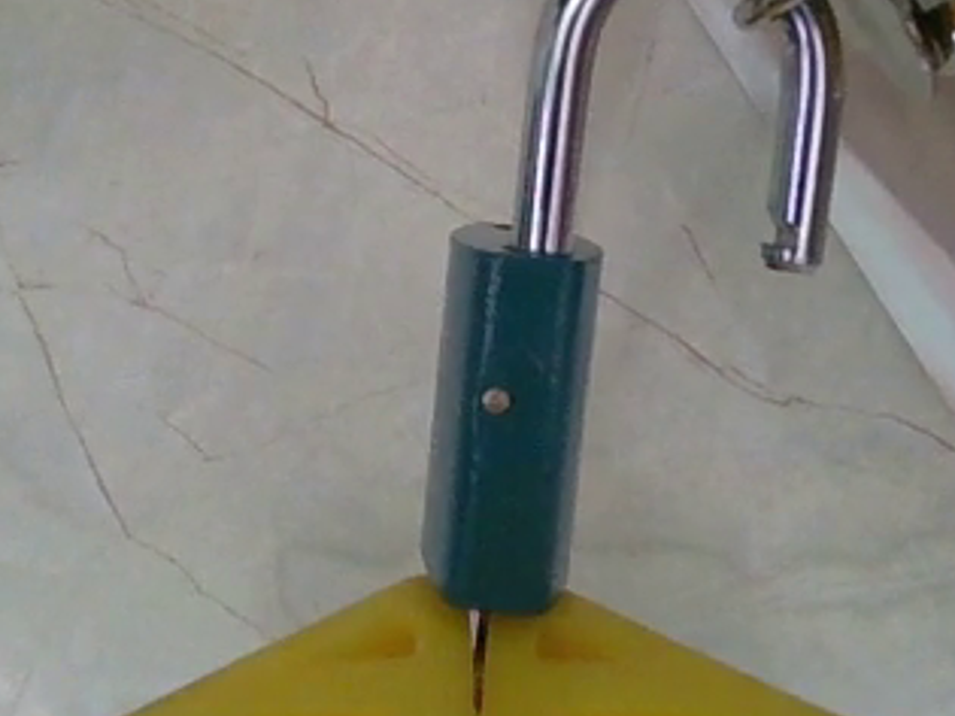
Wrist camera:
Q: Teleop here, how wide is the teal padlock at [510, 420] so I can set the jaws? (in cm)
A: 1.1 cm
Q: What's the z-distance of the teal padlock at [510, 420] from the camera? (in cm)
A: 8.4 cm
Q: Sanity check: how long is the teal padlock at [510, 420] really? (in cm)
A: 2.5 cm
